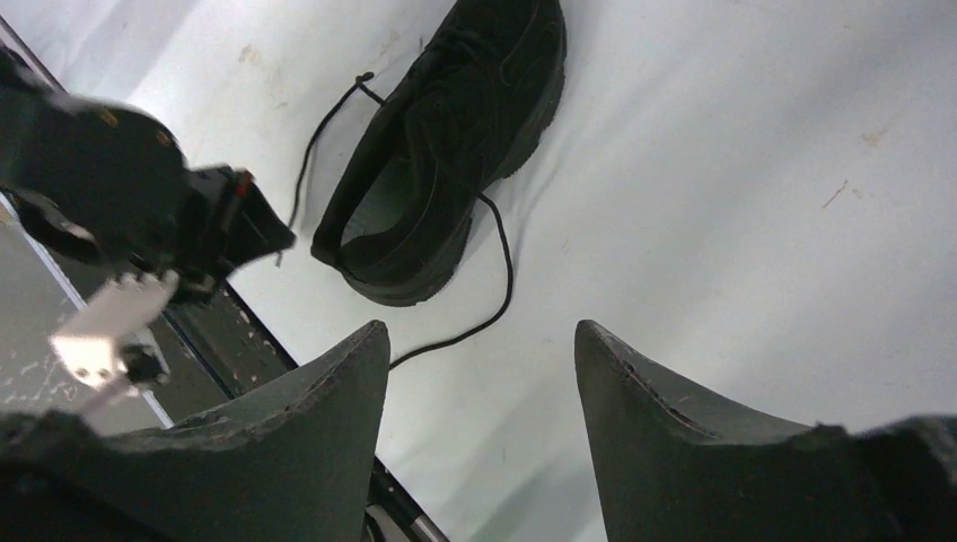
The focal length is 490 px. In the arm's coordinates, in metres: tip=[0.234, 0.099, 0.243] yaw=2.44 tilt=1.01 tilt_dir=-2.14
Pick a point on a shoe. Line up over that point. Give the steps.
Shoe: pixel (463, 117)
Spot straight below the gripper: (550, 328)
Gap right in the picture ≈ -0.048 m
Gap up in the picture ≈ 0.144 m
Picture right, in the arm's axes = (cos(yaw), sin(yaw)) = (cos(2.44), sin(2.44)) = (-0.764, 0.645)
Picture up, in the arm's axes = (-sin(yaw), cos(yaw)) = (-0.645, -0.764)
Move = gap right · picture right + gap up · picture up = -0.048 · (-0.764, 0.645) + 0.144 · (-0.645, -0.764) = (-0.056, -0.141) m
Goal = tip + move = (0.234, 0.099) + (-0.056, -0.141) = (0.178, -0.042) m
Distance to move = √((-0.056)² + (-0.141)²) = 0.152 m
Lined up already (within 0.02 m)? 0.152 ≥ 0.02, so no
